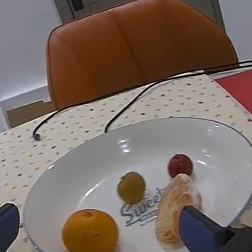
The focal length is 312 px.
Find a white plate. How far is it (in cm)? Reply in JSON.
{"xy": [213, 151], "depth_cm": 28.7}
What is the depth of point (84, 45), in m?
0.698
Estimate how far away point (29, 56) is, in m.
1.743
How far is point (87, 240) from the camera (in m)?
0.220
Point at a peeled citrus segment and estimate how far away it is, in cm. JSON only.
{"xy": [172, 205], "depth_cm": 24.0}
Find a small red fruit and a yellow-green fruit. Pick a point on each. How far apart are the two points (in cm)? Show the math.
Small red fruit: at (180, 165), depth ≈ 28.6 cm
Yellow-green fruit: at (131, 186), depth ≈ 27.9 cm
Gap across the image ≈ 5.0 cm
Depth gap = 28.6 - 27.9 = 0.7 cm
Distance = √(gap across the image² + depth gap²) = √(5.0² + 0.7²) = 5.0 cm
